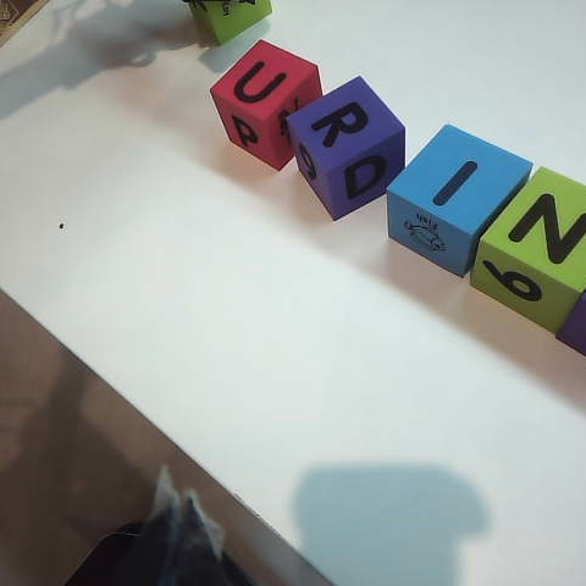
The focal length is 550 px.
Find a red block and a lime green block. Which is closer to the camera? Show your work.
Red block: at (270, 82), depth ≈ 35.0 cm
Lime green block: at (545, 249), depth ≈ 25.7 cm
Comparison: 25.7 < 35.0
Closer to the camera: lime green block
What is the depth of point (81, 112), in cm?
46.5
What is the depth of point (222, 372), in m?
0.33
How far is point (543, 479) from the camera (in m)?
0.26
